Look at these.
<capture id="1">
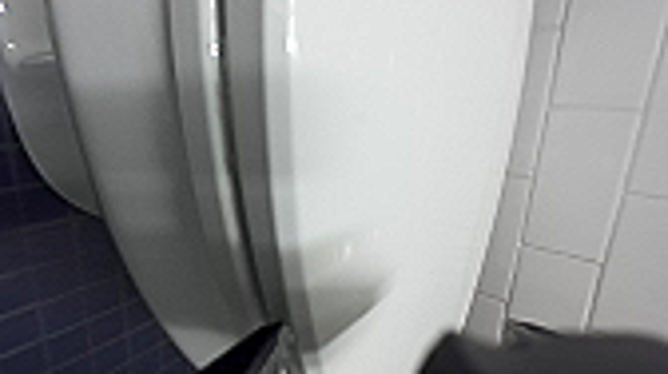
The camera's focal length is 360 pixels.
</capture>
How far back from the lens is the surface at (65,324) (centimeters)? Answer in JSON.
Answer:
{"answer_cm": 48.8}
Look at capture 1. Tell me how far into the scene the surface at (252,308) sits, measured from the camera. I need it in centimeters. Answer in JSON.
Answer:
{"answer_cm": 13.2}
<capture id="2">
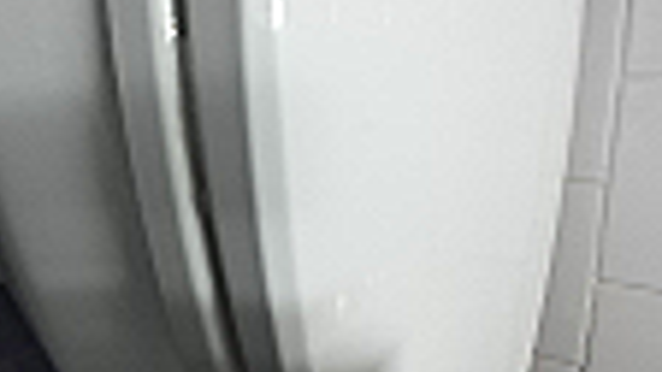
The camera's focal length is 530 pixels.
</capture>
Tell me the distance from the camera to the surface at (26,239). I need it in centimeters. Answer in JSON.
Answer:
{"answer_cm": 14.3}
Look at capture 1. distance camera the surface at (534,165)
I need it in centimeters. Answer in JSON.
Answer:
{"answer_cm": 41.2}
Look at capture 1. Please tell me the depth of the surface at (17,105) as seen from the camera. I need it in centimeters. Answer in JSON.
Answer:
{"answer_cm": 38.9}
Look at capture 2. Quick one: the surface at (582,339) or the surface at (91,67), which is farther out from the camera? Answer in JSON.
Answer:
{"answer": "surface at (582,339)"}
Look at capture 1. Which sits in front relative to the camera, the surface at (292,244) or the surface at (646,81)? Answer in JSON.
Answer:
{"answer": "surface at (292,244)"}
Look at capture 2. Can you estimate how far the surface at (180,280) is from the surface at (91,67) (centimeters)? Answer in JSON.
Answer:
{"answer_cm": 5.4}
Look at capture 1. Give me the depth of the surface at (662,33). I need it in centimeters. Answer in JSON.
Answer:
{"answer_cm": 33.4}
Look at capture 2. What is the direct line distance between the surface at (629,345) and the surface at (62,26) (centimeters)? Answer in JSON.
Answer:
{"answer_cm": 47.7}
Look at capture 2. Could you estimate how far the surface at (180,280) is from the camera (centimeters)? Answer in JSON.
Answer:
{"answer_cm": 12.5}
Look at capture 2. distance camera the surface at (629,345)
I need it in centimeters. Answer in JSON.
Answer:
{"answer_cm": 44.7}
